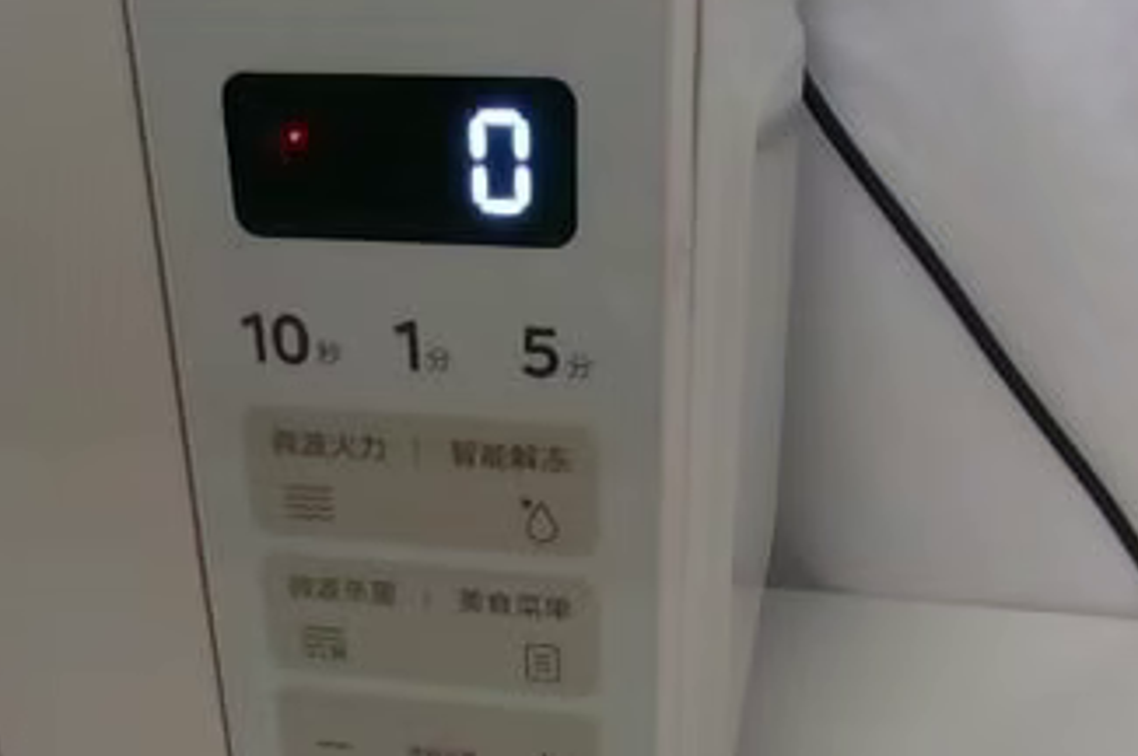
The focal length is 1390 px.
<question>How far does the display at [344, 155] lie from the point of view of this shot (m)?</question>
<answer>0.200</answer>
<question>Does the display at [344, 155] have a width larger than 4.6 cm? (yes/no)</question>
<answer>No.</answer>
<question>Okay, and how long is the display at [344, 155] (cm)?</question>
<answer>5.1</answer>
